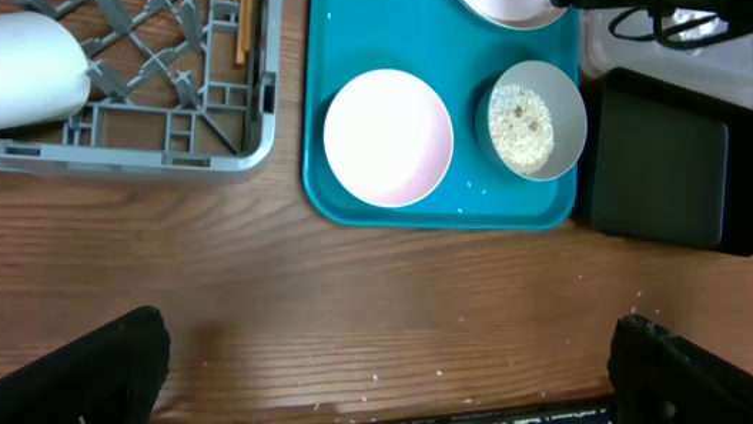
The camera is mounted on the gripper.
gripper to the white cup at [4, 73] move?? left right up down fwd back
22.6 centimetres left / 0.4 centimetres up / 19.4 centimetres forward
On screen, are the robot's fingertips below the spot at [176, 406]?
no
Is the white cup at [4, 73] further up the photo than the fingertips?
yes
